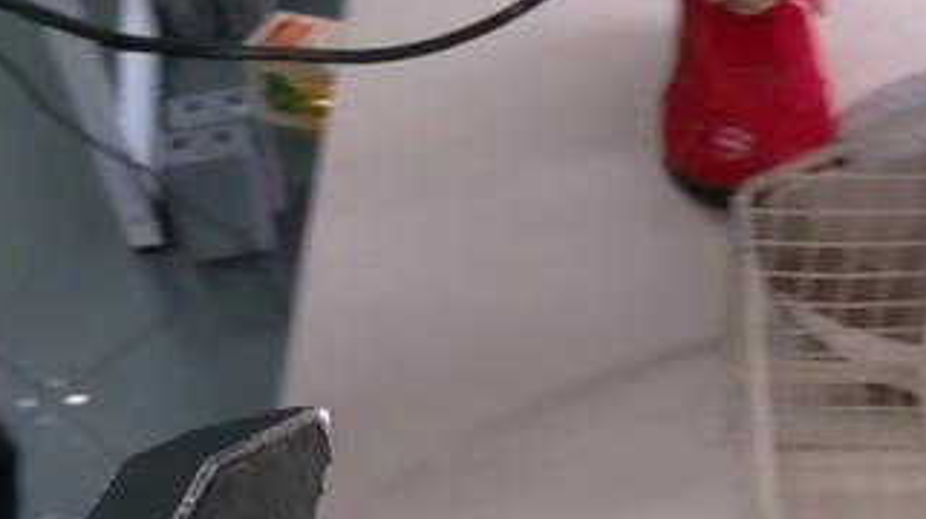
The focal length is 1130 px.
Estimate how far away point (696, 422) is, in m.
0.405
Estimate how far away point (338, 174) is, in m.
0.498
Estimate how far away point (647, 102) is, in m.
0.529
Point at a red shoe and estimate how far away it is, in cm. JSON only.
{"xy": [745, 96], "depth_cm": 46.1}
